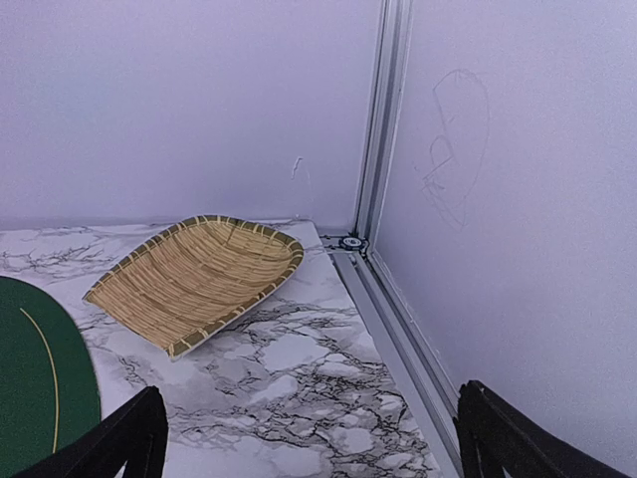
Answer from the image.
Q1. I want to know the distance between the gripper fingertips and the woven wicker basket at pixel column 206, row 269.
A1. 29.4 centimeters from the fingertips.

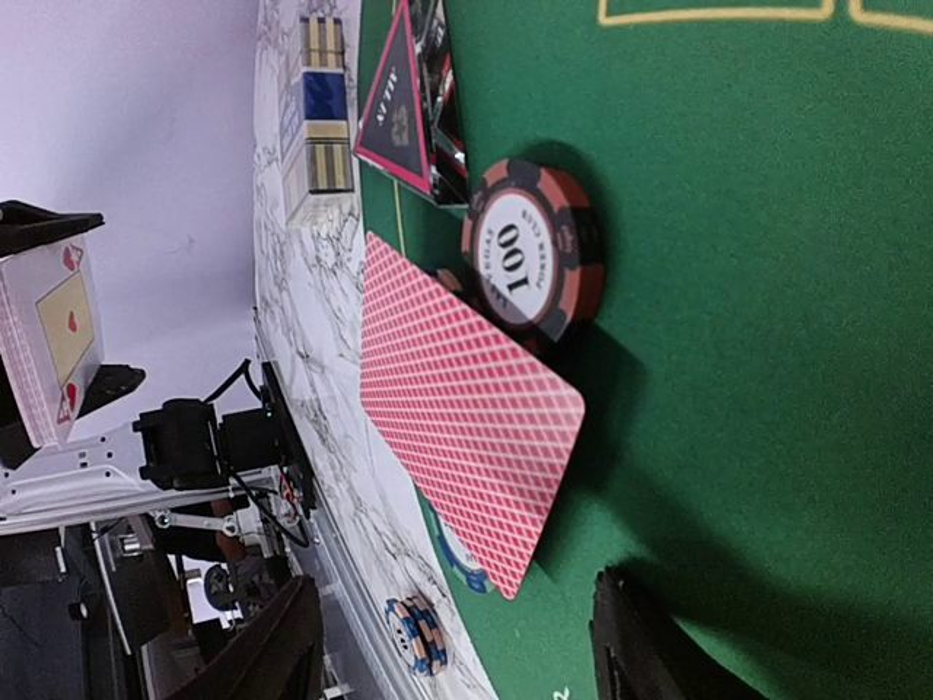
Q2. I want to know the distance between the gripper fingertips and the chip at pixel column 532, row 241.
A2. 7.3 centimeters from the fingertips.

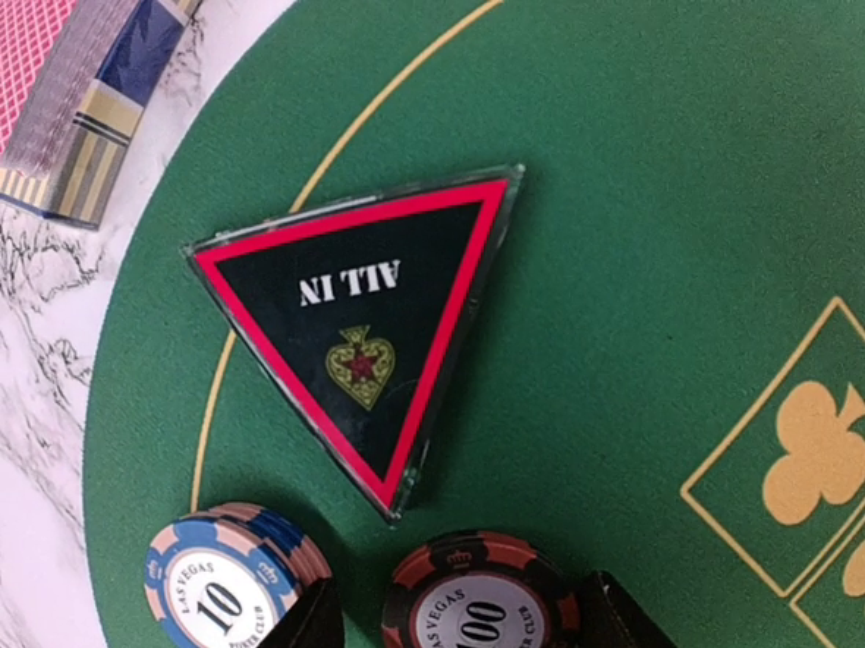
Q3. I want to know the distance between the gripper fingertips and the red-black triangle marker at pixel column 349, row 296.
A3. 6.4 centimeters from the fingertips.

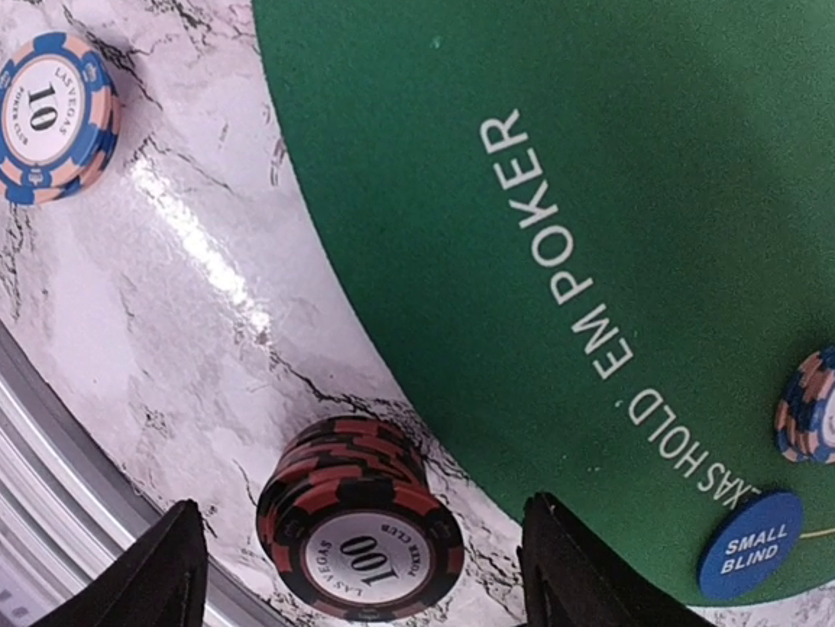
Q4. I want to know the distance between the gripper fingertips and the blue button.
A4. 14.6 centimeters from the fingertips.

